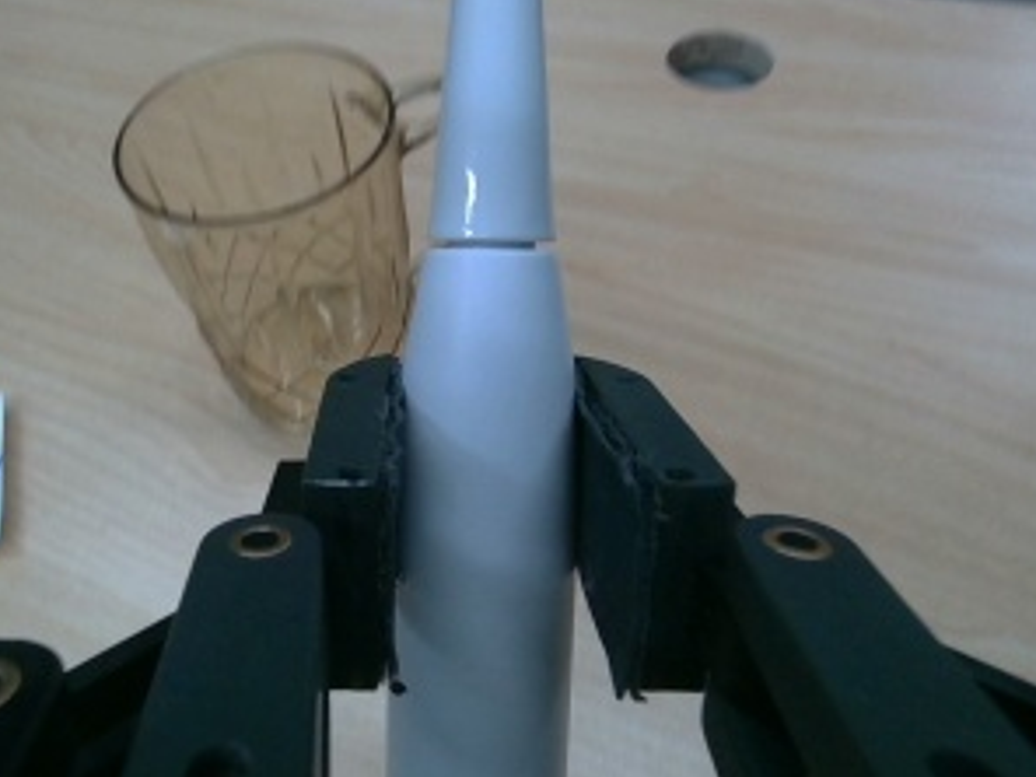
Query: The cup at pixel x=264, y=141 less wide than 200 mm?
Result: yep
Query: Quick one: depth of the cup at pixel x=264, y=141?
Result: 24.1 cm
